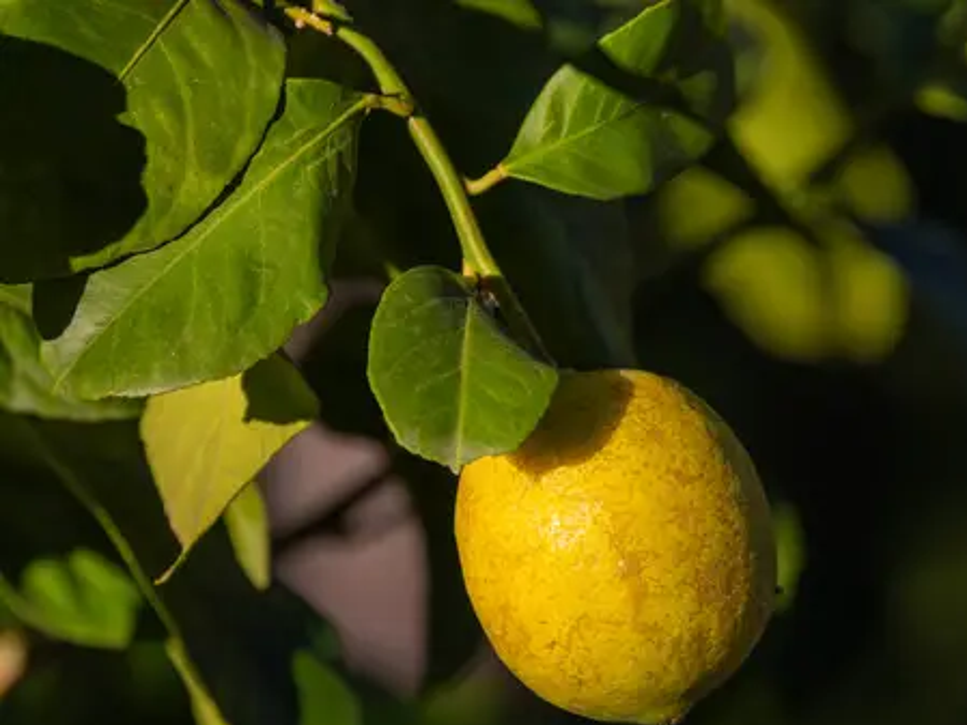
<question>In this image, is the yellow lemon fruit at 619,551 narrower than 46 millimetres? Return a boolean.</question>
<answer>false</answer>
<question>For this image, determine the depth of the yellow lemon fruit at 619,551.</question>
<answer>about 62.6 centimetres</answer>
